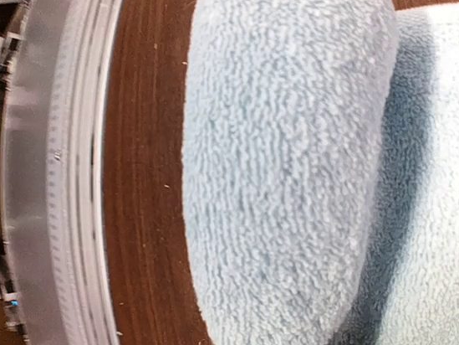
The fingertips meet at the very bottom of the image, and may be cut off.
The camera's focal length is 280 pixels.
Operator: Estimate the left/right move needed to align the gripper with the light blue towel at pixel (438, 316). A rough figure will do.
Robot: Right 5 cm.
